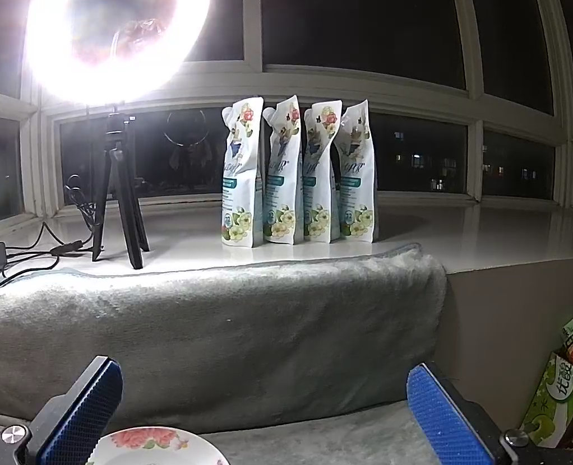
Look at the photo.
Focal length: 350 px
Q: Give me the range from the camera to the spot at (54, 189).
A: About 957 millimeters.
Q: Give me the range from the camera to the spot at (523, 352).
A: About 483 millimeters.
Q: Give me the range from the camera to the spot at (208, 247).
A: About 524 millimeters.
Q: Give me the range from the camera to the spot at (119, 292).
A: About 325 millimeters.
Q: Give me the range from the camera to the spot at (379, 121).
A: About 1189 millimeters.
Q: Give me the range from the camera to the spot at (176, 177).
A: About 1100 millimeters.
